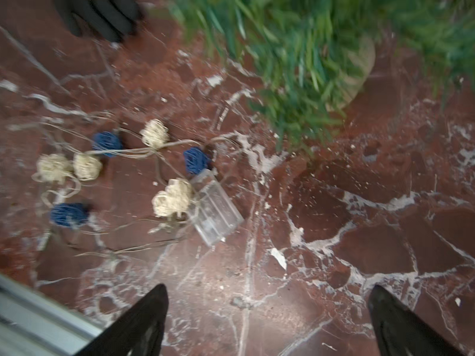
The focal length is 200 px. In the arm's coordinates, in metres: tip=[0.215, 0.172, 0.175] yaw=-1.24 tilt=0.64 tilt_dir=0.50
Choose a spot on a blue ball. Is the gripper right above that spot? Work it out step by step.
Blue ball: pixel (105, 141)
Spot straight below the gripper: (283, 245)
Gap right in the picture ≈ -0.245 m
Gap up in the picture ≈ 0.127 m
Picture right, in the arm's axes = (cos(yaw), sin(yaw)) = (cos(-1.24), sin(-1.24)) = (0.325, -0.946)
Picture up, in the arm's axes = (-sin(yaw), cos(yaw)) = (0.946, 0.325)
Move = gap right × picture right + gap up × picture up = -0.245 × (0.325, -0.946) + 0.127 × (0.946, 0.325) = (0.041, 0.273) m
Goal = tip + move = (0.215, 0.172) + (0.041, 0.273) = (0.256, 0.445) m
Length of the move = √(0.041² + 0.273²) = 0.276 m
Lined up (within 0.02 m)? 0.276 ≥ 0.02, so no
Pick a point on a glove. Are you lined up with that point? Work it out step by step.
Glove: pixel (111, 16)
Spot straight below the gripper: (283, 245)
Gap right in the picture ≈ -0.249 m
Gap up in the picture ≈ 0.304 m
Picture right, in the arm's axes = (cos(yaw), sin(yaw)) = (cos(-1.24), sin(-1.24)) = (0.325, -0.946)
Picture up, in the arm's axes = (-sin(yaw), cos(yaw)) = (0.946, 0.325)
Move = gap right × picture right + gap up × picture up = -0.249 × (0.325, -0.946) + 0.304 × (0.946, 0.325) = (0.207, 0.334) m
Goal = tip + move = (0.215, 0.172) + (0.207, 0.334) = (0.422, 0.506) m
Length of the move = √(0.207² + 0.334²) = 0.393 m
Lined up (within 0.02 m)? 0.393 ≥ 0.02, so no
